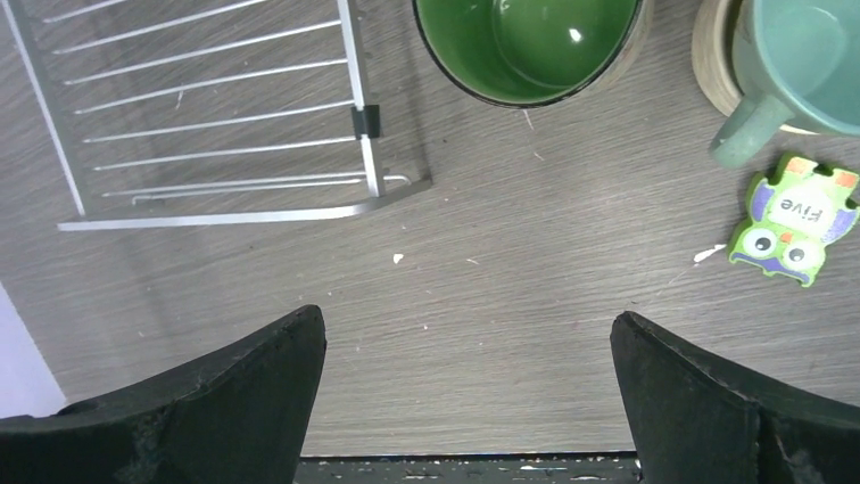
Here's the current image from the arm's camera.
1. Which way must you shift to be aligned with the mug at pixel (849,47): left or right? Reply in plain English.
Easy: right.
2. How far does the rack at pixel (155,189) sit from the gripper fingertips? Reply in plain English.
Something like 445 mm.
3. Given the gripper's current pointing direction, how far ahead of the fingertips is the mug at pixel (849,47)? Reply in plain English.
It's 122 mm.
